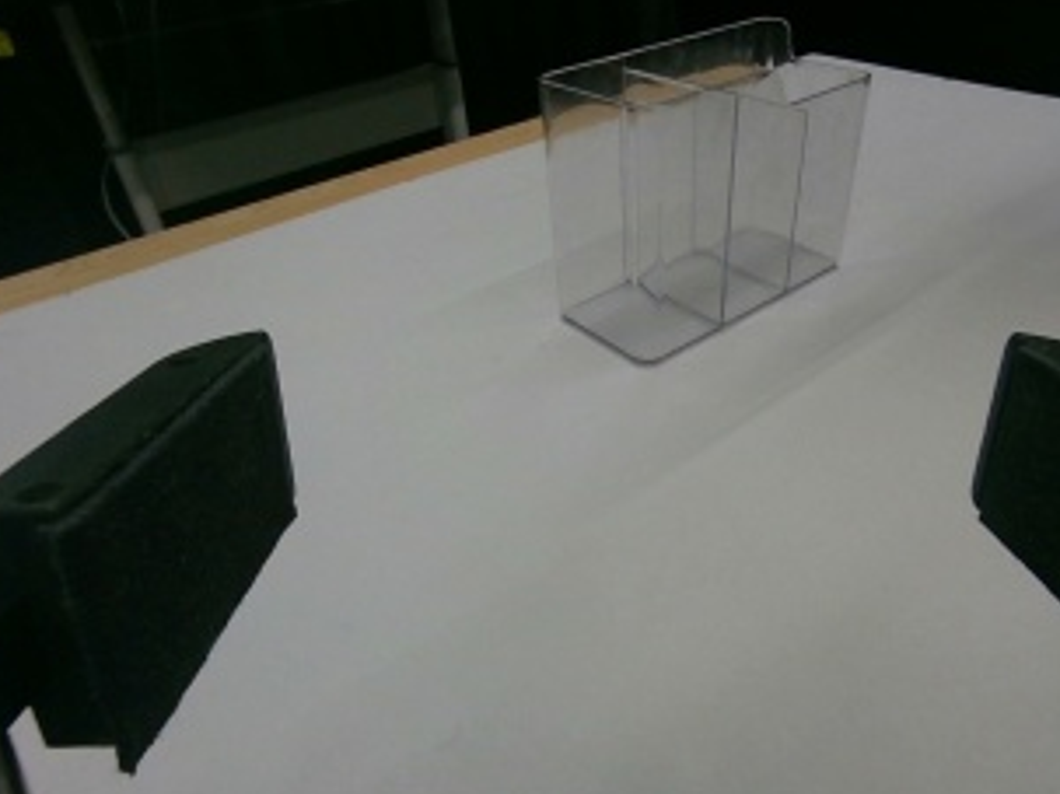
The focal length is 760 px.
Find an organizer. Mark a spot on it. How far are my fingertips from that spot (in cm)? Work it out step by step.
Where the fingertips would meet: pixel (645, 412), depth ≈ 11.2 cm
Organizer: pixel (704, 180), depth ≈ 27.7 cm
Ahead = object depth − fingertip depth = 27.7 − 11.2 = 16.5 cm
Right of the fingertips ≈ 3.7 cm
Down from the fingertips ≈ -8.2 cm
Total distance = √(ahead² + right² + down²) = √(16.5² + 3.7² + (-8.2)²) = 18.8 cm
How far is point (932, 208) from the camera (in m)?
0.410
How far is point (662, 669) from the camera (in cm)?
19.6
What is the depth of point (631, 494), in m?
0.249
